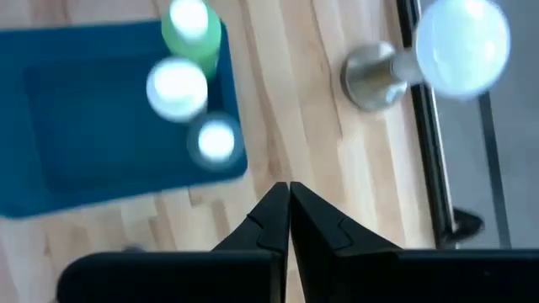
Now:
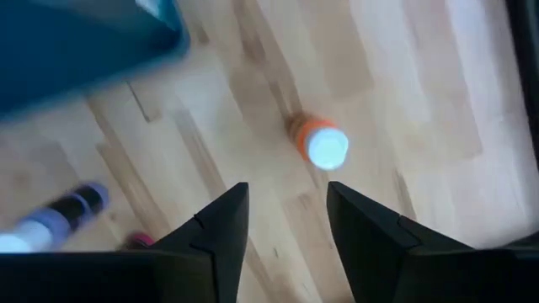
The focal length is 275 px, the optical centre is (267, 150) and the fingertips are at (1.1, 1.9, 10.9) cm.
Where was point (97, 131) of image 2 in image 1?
[153, 211]
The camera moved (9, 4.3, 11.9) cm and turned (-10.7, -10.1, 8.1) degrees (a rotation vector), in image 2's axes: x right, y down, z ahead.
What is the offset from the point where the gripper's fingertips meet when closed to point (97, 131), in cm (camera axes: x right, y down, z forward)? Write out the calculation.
In image 1: (153, 211)
Lens distortion: small
Without the rotation = (153, 211) rotated by (10.7, 10.1, -8.1) degrees = (214, 168)
Shift in x = 214 - 97 = 117 px
Pixels from centre = 214 - 267 = -53 px
Depth = (focal length * move right - pixels from centre * move ahead) / shift = (275 * 9 - (-53) * 11.9) / 117 = (2475 - (-630.7)) / 117 = 3105.7 / 117 = 26.5 cm
Right of the camera: about -16.6 cm
Down from the camera: about -1.8 cm
Offset = (right, down, depth) - fingertips = (-16.6, -1.8, 26.5) - (1.1, 1.9, 10.9) = (-17.7, -3.7, 15.6) cm
Is that point where the fingertips would close? no
